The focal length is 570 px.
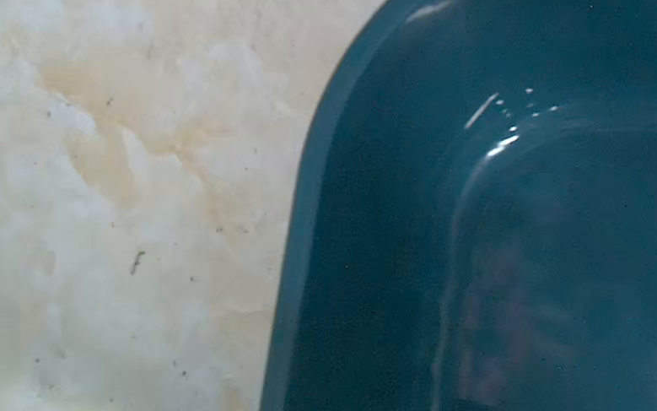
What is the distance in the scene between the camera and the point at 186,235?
0.17m

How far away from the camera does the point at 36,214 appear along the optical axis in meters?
0.18

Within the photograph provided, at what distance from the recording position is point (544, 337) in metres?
0.14

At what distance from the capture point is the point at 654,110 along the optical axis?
0.13 m

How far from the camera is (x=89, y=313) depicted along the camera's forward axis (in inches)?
6.74

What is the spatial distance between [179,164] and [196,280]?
0.03 metres

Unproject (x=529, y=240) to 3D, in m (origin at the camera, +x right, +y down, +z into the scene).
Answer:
(0.051, 0.009, 0.139)

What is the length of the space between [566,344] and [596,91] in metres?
0.06

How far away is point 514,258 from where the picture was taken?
0.14 meters

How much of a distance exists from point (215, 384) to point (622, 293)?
0.364 ft

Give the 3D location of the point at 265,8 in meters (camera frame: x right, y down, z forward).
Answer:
(-0.018, -0.055, 0.175)

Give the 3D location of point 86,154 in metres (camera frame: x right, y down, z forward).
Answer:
(-0.070, -0.014, 0.178)

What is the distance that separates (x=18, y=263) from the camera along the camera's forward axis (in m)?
0.18

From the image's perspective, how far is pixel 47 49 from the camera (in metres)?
0.18

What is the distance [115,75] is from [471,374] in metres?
0.13

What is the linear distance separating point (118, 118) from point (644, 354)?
0.16m

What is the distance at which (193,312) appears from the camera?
166 mm
